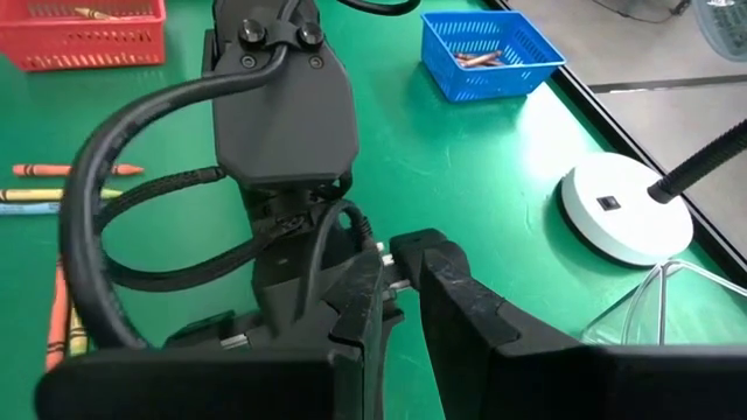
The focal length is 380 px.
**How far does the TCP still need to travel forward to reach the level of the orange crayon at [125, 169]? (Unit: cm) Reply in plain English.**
Along the tool axis, the orange crayon at [125, 169] sits beyond the tool tip by 21.5 cm.

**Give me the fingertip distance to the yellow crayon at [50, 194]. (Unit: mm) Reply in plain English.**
Measured at the fingertips, my distance to the yellow crayon at [50, 194] is 321 mm.

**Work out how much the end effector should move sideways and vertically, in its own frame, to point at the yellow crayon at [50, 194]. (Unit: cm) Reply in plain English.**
In the tool frame, pointing the fingers straight at the yellow crayon at [50, 194] calls for a shift of 26.1 cm left and 3.9 cm down.

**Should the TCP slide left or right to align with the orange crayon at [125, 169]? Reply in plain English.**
Relative to my fingers, the orange crayon at [125, 169] is on my left.

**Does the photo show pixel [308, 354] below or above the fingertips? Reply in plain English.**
Pixel [308, 354] appears below the fingertips in the photo.

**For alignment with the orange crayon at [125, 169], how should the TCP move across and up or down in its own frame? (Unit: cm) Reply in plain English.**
To line the gripper up with the orange crayon at [125, 169] in its own frame, it should move 21.9 cm left and 2.8 cm down.

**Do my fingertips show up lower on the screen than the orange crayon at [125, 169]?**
Yes.

